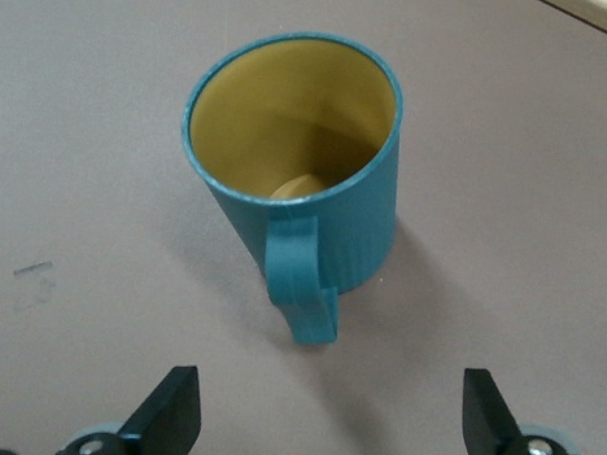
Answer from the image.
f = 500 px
Q1. Which direction, left or right, aligns the end effector with the cup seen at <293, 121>? Use a full sentence.
A1. To grasp the cup, the jaws have to slide left.

Q2. Give me the in-plane correction for aiming the gripper at the handle seen at <308, 306>. Measure in meters. Roughly is fine. Use a full sentence.
A2. Along its own axes, the gripper should go toward the handle seen at <308, 306> by 0.01 meters to the left and 0.03 meters up.

Q3. What is the forward (approach-axis) distance from the jaw tips to the cup? Measure in meters. Roughly is fine. Use a full sentence.
A3. The along-axis distance from the fingertips to the cup works out to 0.09 meters.

Q4. depth of the handle seen at <308, 306>
Measure in meters. Roughly is fine. Use a full sentence.
A4. The photo places the handle seen at <308, 306> at a depth of 0.18 meters.

